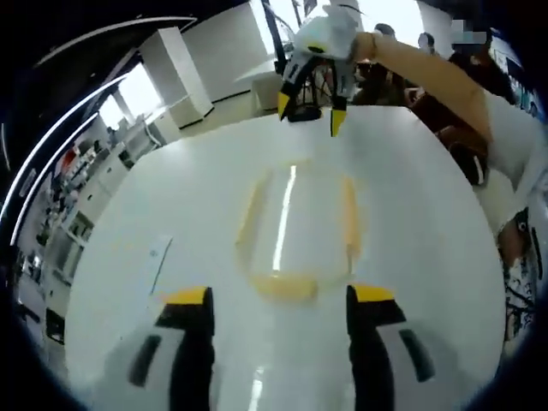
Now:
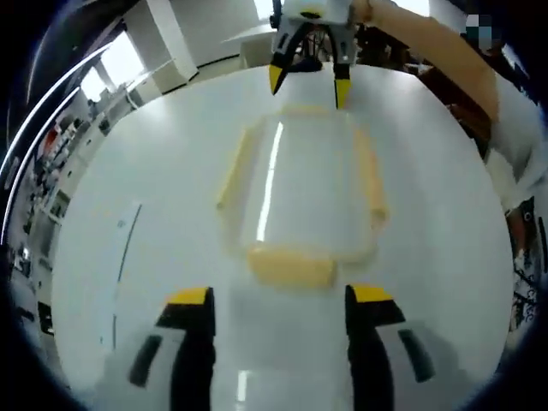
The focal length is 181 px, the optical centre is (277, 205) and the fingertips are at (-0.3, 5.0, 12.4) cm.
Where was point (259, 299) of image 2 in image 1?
[267, 315]
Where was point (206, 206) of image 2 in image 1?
[226, 243]
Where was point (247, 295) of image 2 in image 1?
[259, 312]
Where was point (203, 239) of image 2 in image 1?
[224, 269]
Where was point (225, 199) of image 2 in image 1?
[242, 239]
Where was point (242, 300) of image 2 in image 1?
[254, 315]
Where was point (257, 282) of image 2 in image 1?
[265, 302]
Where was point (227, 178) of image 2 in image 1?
[243, 223]
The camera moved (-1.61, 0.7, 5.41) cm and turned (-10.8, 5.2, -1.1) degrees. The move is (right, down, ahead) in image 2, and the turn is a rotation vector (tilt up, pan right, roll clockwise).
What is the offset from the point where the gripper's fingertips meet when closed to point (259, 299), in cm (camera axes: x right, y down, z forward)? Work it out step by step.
In image 1: (267, 315)
Lens distortion: too large to triangulate
Depth by eye ≈ 13.2 cm
Right of the camera ≈ -1.5 cm
Down from the camera ≈ 7.6 cm
From the fingertips = (right, down, depth) - fingertips = (-1.5, 7.6, 13.2) - (-0.3, 5.0, 12.4) = (-1.2, 2.6, 0.8) cm
Would the fingertips close on that exact spot? no
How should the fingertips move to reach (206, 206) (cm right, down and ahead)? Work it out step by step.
In image 1: (226, 243)
Lens distortion: small
Without the rotation = (226, 243) rotated by (10.8, -5.2, 1.1) degrees = (209, 208)
Shift in x = 209 - 206 = 3 px, too small to triangulate
Depth by eye ≈ 18.5 cm
Right of the camera ≈ -7.6 cm
Down from the camera ≈ 0.2 cm
From the fingertips = (right, down, depth) - fingertips = (-7.6, 0.2, 18.5) - (-0.3, 5.0, 12.4) = (-7.3, -4.8, 6.1) cm
Would the fingertips close on that exact spot? no
